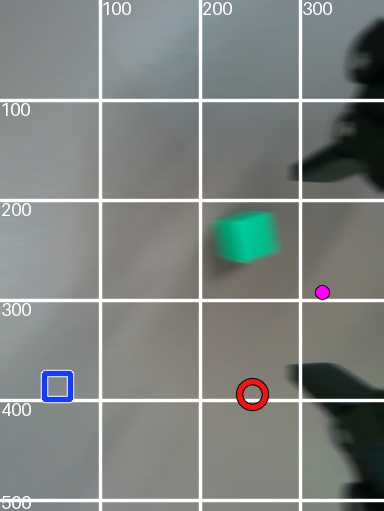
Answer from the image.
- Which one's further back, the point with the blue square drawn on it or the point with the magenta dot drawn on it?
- The point with the magenta dot drawn on it
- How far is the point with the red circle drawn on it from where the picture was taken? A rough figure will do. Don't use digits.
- Thirty-one centimetres
